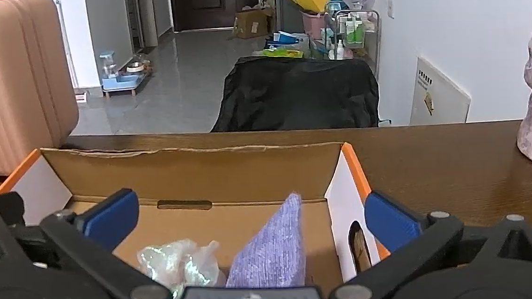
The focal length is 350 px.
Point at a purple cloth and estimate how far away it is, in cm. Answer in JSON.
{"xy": [275, 245], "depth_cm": 20.0}
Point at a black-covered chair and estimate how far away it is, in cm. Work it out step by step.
Pixel: (299, 95)
Endpoints: (222, 94), (378, 90)
Apparent span = √((378 - 222)² + (94 - 90)²) = 156 px
True span ≈ 49.1 cm
Distance = focal length · true span / apparent span = 350 · 49.1 / 156 = 110.2 cm
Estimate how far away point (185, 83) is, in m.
2.903
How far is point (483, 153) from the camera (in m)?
0.388
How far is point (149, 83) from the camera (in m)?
2.944
